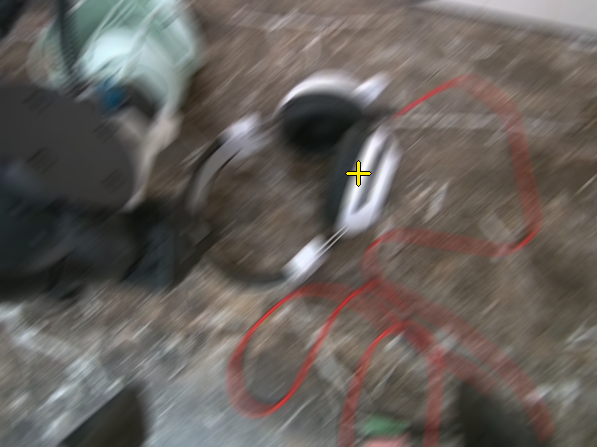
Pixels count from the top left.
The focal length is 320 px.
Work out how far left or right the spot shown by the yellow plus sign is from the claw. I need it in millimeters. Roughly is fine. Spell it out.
forty-eight millimetres to the right
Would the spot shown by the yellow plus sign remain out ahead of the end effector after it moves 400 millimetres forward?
no
